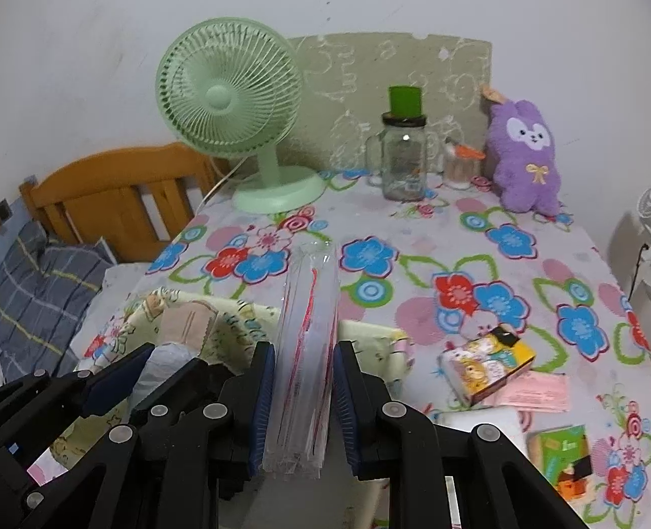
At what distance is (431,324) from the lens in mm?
297

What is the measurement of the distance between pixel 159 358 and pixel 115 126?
775mm

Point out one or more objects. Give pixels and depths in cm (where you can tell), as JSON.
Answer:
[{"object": "clear plastic packet", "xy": [308, 346]}, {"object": "pale green patterned board", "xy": [405, 73], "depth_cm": 48.4}, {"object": "flowered table", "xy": [481, 249], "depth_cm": 38.1}]

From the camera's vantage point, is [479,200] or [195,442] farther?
[479,200]

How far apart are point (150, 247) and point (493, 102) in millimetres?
951

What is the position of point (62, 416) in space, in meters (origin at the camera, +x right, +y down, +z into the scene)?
(-0.113, 0.066, 0.086)

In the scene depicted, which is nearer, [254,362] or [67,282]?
[254,362]

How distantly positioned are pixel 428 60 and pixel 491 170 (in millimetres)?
239

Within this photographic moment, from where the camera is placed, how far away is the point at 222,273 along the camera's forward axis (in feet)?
1.285

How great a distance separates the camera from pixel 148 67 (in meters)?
0.513

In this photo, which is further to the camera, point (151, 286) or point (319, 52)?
point (319, 52)

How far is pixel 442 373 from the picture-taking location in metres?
0.252

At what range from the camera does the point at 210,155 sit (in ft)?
1.411

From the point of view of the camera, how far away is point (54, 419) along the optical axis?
8.0 centimetres

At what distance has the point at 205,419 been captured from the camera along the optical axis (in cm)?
7.0

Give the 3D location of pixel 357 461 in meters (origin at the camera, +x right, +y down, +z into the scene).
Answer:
(0.009, 0.048, 0.065)

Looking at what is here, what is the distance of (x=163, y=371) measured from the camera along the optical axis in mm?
132

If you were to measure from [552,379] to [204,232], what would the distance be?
0.510m
